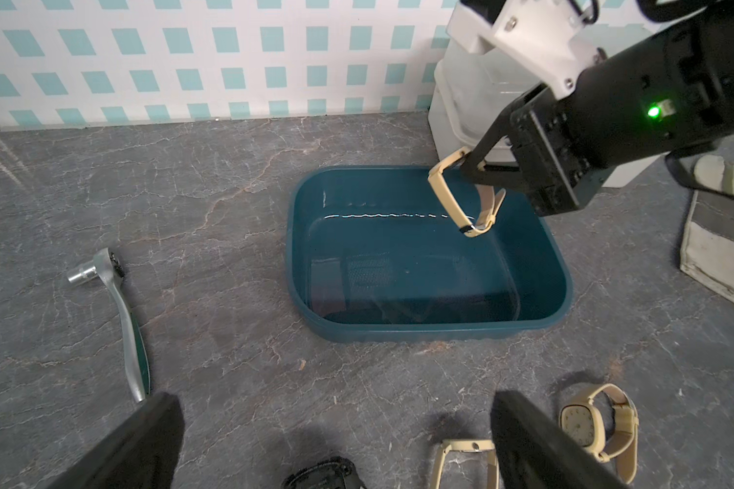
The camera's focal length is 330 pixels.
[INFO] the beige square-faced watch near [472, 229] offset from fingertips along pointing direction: 7 in
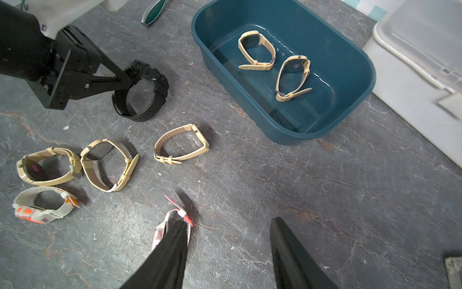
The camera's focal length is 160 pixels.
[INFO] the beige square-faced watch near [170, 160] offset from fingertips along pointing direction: 5 in
